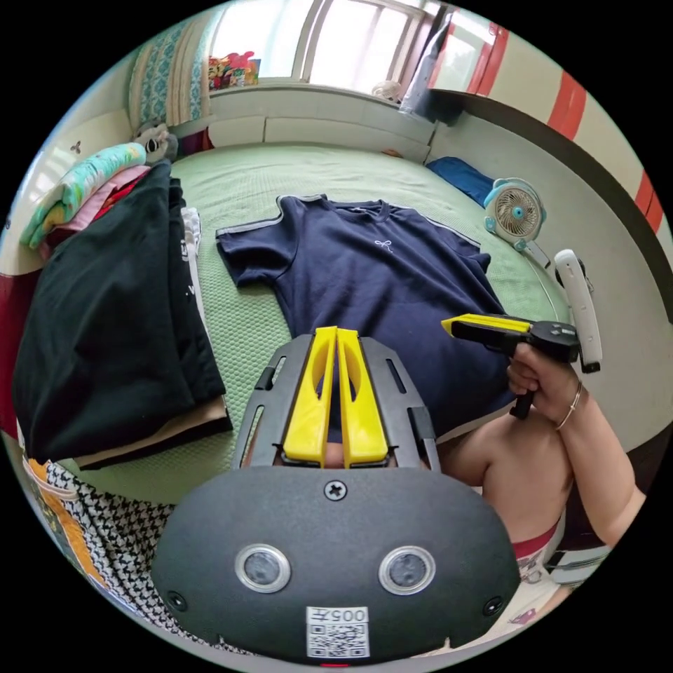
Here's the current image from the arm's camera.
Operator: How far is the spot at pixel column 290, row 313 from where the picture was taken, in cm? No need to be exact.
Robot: 31 centimeters
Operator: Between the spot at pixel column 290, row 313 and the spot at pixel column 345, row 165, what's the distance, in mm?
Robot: 1029 millimeters
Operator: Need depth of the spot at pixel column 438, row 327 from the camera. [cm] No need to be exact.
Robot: 36 centimeters
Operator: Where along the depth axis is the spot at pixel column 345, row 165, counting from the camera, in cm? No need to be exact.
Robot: 80 centimeters
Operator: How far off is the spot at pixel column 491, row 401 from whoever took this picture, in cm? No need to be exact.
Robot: 35 centimeters
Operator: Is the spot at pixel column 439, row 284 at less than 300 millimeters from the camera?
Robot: No
